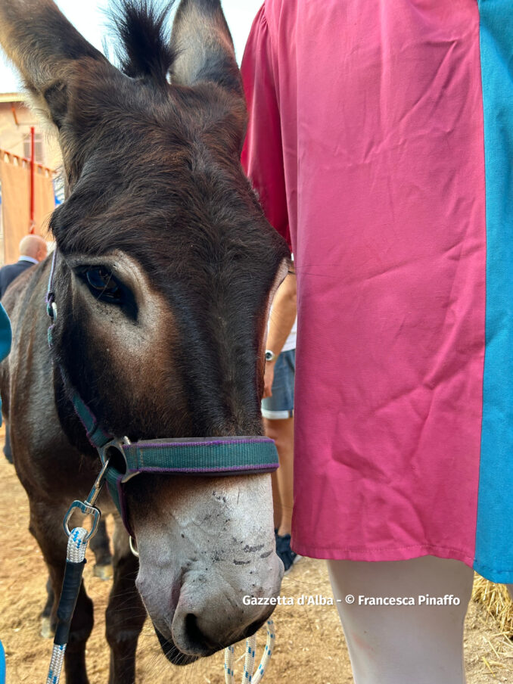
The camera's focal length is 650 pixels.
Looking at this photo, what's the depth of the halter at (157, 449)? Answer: approximately 70.9 cm
